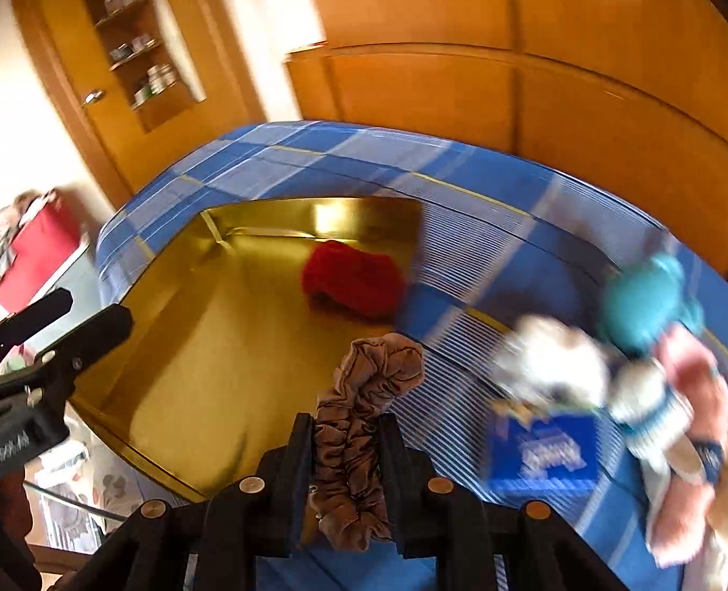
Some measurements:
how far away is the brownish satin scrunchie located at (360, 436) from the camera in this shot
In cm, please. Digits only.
10.9

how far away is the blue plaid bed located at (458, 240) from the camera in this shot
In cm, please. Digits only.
30.6

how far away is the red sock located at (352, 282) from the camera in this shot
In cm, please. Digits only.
26.0

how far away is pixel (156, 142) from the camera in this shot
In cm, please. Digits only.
132.9

